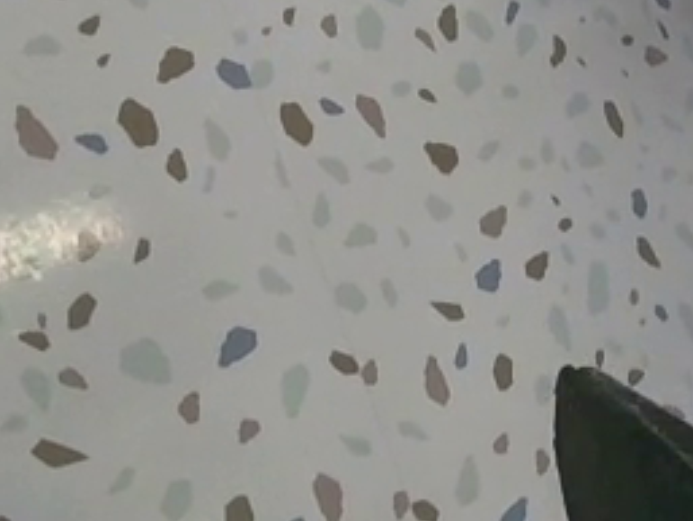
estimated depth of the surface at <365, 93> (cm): 45.0
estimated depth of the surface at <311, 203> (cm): 41.9
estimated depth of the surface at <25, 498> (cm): 32.6
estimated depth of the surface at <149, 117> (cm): 38.3
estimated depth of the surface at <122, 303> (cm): 36.0
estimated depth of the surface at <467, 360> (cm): 45.0
